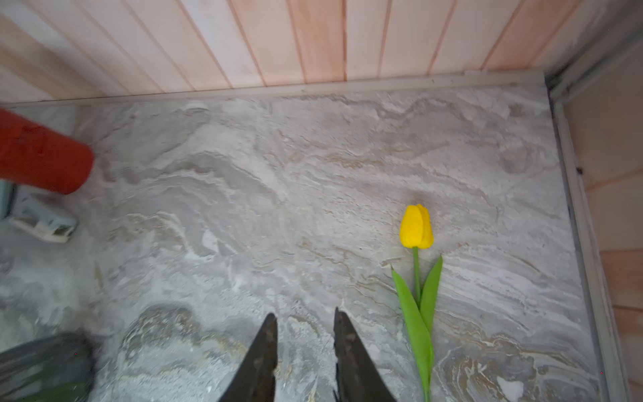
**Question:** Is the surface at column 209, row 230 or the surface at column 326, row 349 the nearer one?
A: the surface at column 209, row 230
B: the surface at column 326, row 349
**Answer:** B

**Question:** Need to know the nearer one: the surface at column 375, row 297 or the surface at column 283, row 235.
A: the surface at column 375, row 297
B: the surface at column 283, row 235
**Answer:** A

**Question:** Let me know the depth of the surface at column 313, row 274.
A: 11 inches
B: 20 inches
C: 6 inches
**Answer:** A

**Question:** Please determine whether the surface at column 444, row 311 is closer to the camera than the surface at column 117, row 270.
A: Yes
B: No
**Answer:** A

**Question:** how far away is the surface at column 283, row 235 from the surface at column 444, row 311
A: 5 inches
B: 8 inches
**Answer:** B

